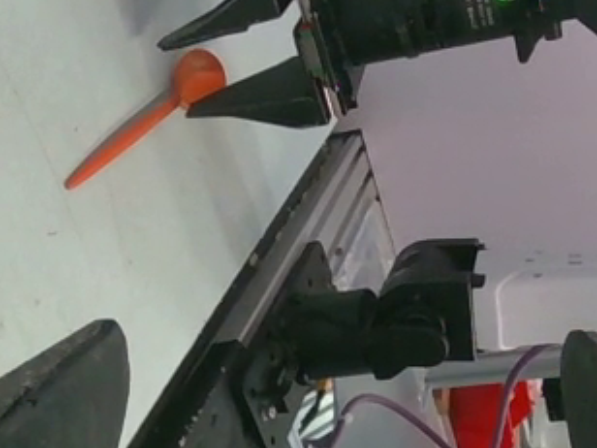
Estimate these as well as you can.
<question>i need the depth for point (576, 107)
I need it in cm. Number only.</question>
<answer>80.3</answer>
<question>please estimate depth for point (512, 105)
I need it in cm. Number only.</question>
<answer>82.0</answer>
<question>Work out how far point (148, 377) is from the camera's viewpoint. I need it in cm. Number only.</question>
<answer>45.8</answer>
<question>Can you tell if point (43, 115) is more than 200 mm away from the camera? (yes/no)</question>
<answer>Yes.</answer>
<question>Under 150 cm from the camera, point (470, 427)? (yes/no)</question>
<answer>Yes.</answer>
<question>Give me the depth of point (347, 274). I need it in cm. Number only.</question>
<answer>77.2</answer>
